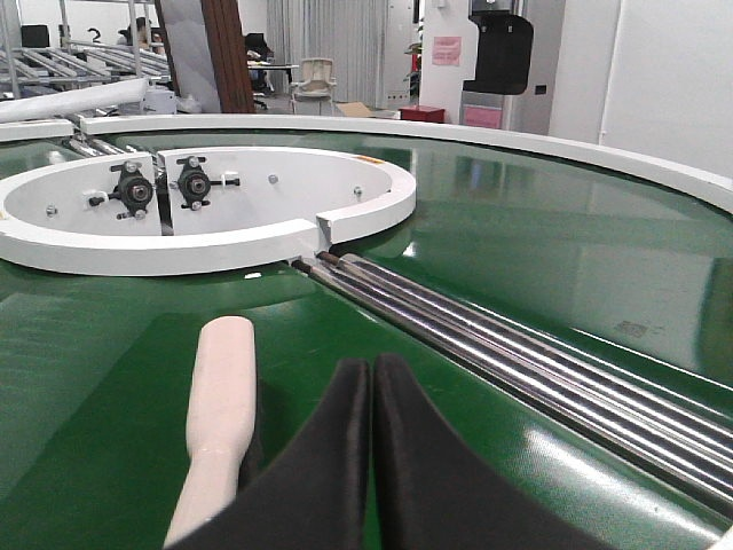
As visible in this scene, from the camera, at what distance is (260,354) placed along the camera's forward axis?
18.85 inches

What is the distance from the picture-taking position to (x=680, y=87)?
3.11m

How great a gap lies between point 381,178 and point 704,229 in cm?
49.8

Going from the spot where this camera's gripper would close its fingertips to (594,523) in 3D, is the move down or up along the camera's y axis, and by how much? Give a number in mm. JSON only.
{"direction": "down", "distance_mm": 119}

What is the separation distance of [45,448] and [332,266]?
360mm

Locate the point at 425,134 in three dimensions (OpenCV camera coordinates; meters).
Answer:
(0.156, -0.336, 1.588)

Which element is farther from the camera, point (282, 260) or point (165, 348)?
point (282, 260)

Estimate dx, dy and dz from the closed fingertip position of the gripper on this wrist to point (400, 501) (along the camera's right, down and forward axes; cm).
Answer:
(0.4, 0.1, -4.8)

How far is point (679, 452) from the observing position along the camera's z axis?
0.38 m

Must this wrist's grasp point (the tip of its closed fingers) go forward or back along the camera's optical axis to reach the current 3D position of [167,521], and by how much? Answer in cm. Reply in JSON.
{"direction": "forward", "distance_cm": 19.2}

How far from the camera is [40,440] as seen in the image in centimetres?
37.3

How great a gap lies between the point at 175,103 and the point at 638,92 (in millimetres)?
2578

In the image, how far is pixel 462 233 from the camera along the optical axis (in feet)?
2.63

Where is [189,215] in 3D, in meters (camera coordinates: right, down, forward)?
(-0.359, -0.077, 1.129)

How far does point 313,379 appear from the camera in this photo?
44.6 cm

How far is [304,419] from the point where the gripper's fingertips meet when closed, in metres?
0.30

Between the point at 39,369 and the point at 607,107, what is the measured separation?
355.6 centimetres

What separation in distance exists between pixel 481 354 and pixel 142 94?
5.704 ft

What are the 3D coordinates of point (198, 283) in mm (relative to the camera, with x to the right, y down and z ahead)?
(-184, 31, 608)

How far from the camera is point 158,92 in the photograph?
1.95 m

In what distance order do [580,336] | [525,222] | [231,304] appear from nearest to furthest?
[580,336] < [231,304] < [525,222]

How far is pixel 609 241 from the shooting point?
782mm

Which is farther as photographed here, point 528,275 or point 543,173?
point 543,173

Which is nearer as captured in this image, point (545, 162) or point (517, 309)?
point (517, 309)

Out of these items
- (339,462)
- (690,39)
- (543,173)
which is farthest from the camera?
(690,39)

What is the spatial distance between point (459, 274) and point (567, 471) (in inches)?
12.77

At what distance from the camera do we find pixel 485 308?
577 mm
